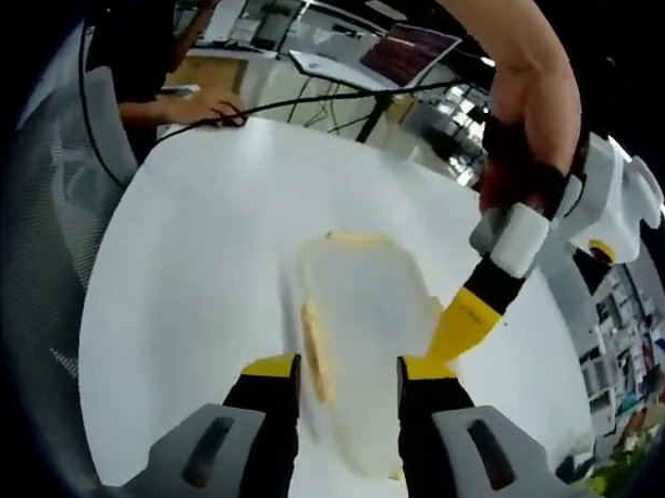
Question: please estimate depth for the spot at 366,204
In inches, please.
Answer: 14.1 in.

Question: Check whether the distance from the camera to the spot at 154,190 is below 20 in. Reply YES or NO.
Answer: YES.

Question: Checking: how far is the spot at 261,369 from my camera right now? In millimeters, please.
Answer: 84 mm.

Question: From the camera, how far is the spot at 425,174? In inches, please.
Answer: 23.3 in.

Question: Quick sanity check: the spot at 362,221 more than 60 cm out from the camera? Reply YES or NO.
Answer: NO.

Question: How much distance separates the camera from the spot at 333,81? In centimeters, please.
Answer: 40.5 cm.

